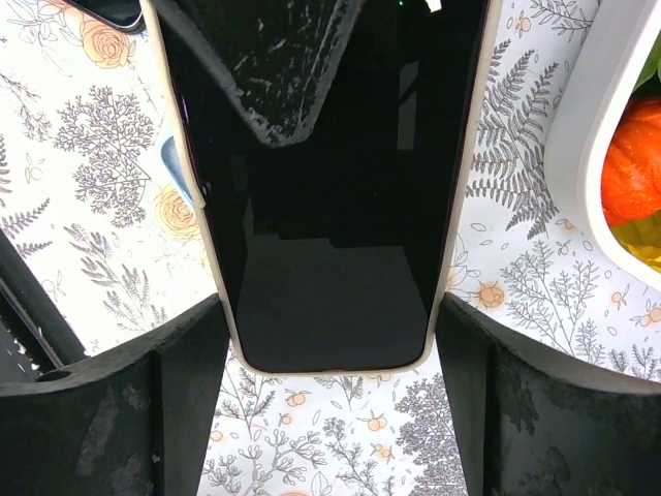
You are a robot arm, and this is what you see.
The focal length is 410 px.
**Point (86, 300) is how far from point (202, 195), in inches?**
About 8.4in

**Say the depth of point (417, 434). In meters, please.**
About 0.329m

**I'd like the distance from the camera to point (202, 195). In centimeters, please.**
About 10.8cm

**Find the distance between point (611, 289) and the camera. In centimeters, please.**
About 31.6cm

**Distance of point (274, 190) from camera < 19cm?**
Yes

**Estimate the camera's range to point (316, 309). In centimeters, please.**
About 13.6cm

